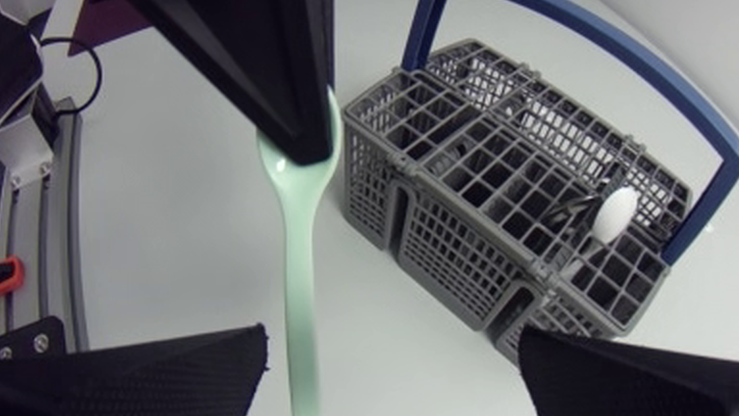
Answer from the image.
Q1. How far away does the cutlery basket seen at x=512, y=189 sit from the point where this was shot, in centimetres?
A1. 25.2 centimetres

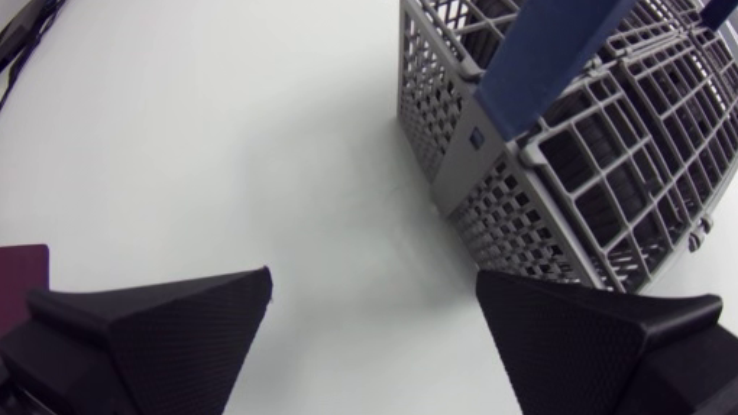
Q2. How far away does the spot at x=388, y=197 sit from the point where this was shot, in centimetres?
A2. 20.8 centimetres

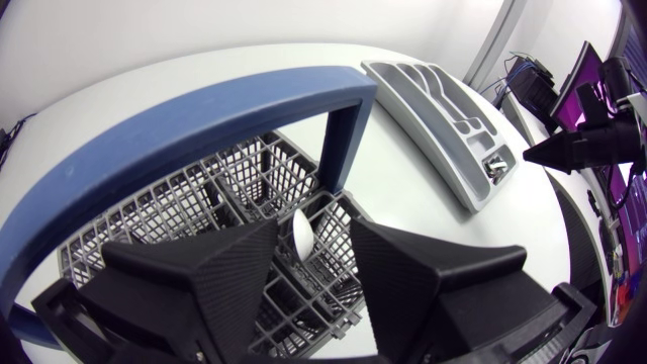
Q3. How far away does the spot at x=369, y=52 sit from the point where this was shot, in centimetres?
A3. 61.6 centimetres

